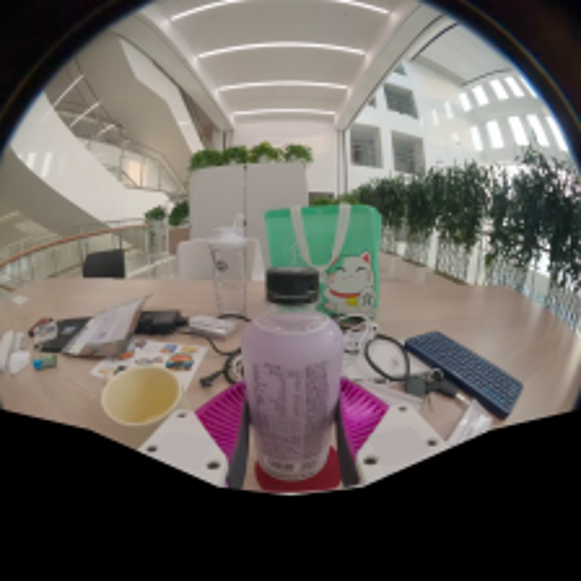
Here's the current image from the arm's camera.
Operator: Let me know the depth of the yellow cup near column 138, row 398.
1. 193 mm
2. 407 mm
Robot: 1.
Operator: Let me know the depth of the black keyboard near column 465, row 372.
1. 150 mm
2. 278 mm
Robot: 2.
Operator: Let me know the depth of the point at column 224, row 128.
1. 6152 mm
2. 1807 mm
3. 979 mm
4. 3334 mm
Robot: 1.
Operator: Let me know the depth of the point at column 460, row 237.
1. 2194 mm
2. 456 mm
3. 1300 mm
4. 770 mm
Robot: 1.
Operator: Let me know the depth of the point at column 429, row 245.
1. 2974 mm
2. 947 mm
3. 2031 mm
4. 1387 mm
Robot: 1.
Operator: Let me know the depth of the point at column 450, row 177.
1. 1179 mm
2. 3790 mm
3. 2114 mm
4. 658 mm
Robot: 3.
